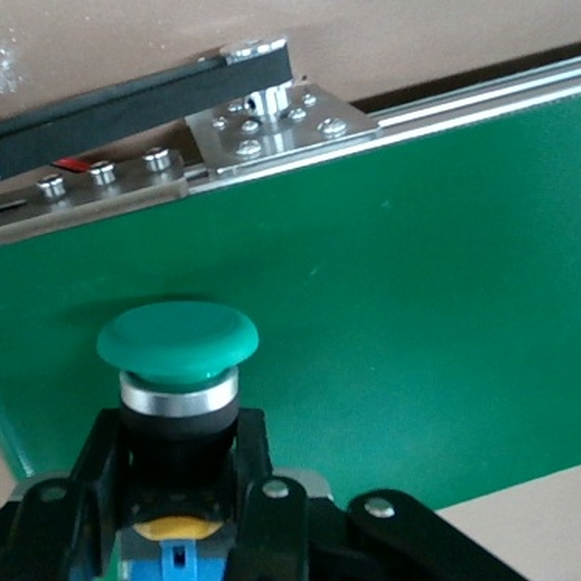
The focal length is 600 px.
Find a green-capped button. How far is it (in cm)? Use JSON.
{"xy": [174, 342], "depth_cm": 14.1}
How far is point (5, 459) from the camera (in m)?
0.191
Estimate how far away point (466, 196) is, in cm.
17.4
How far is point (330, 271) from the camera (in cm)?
17.6
